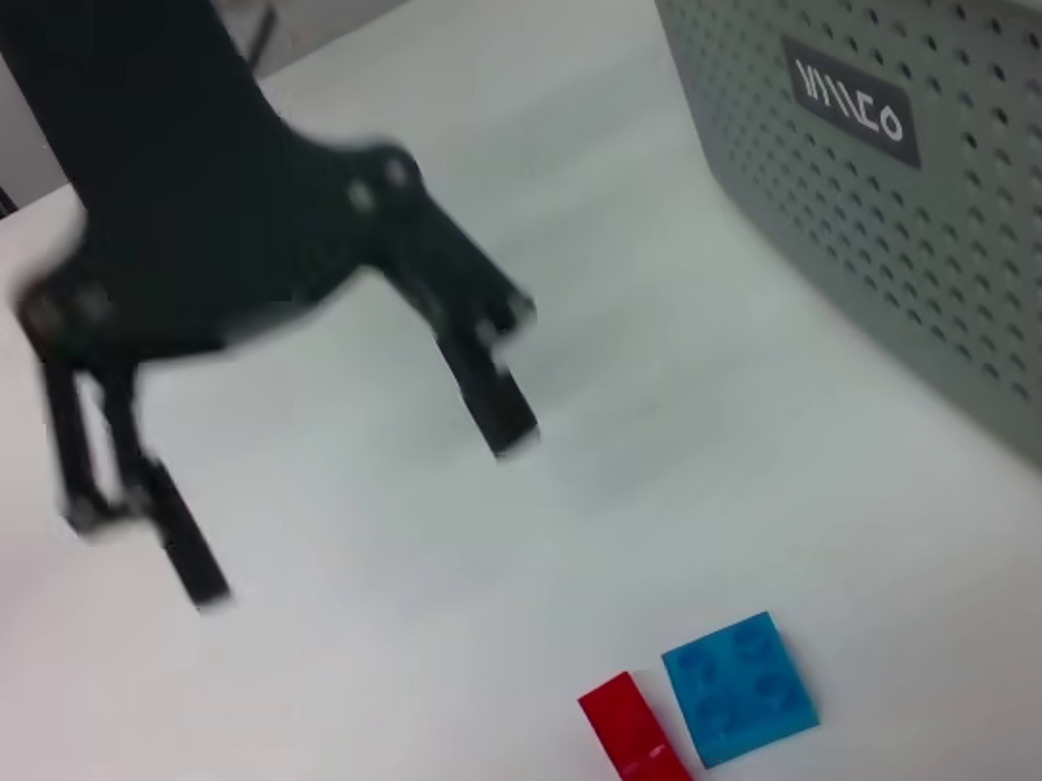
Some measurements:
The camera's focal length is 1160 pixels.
[request] quick one: x, y, z of the black label from the camera in cm? axes x right, y down, z forward.
[reply] [7.8, -7.2, 28.7]
